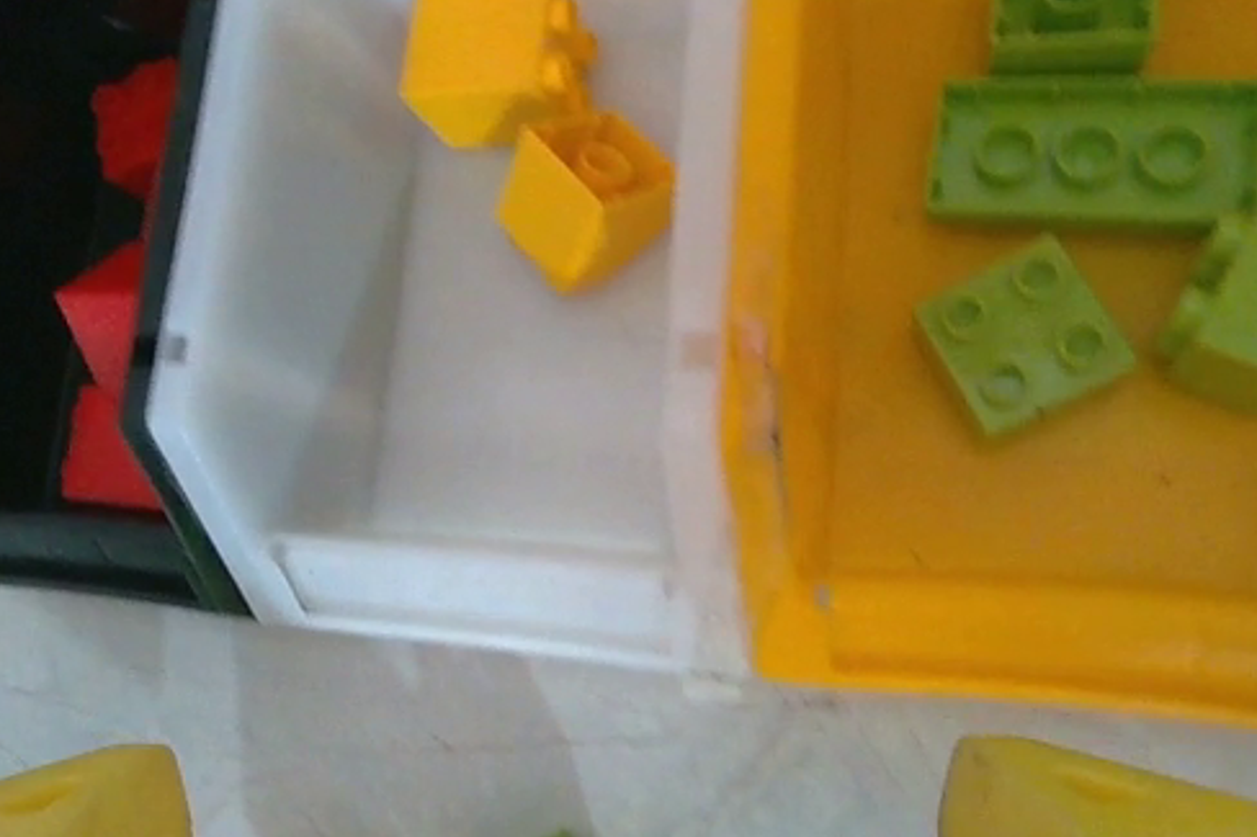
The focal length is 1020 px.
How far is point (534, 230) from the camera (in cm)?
25.5
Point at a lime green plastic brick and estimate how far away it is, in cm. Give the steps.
Position in the image: (1023, 338)
Edge pixels: (950, 380), (1096, 299)
Span in pixels = sqrt((1096 - 950)**2 + (380 - 299)**2) = 167 px
Actual span ~ 3.2 cm
Distance = focal length * actual span / span in pixels = 1020 * 3.2 / 167 = 19.5 cm
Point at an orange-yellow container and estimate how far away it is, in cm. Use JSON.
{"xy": [1155, 552], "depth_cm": 20.5}
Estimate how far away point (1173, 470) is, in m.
0.206
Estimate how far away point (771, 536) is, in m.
0.175
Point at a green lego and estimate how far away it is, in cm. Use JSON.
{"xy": [1253, 330], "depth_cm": 18.0}
